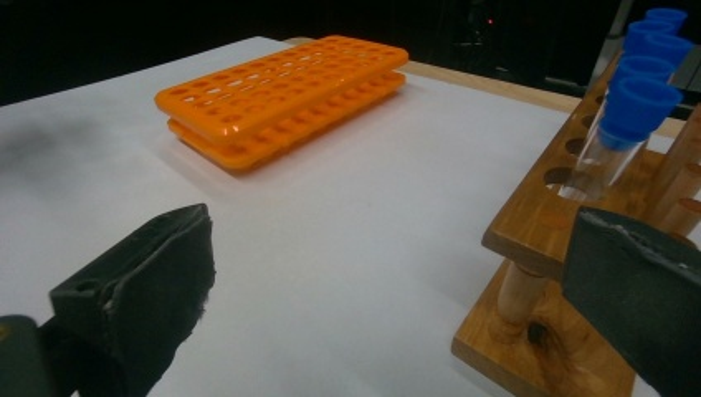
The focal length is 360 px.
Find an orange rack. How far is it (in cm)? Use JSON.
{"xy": [253, 108], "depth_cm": 30.3}
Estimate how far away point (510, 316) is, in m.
0.15
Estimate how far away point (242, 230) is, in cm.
25.2
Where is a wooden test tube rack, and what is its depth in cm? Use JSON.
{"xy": [526, 341], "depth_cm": 16.2}
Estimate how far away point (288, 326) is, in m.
0.19
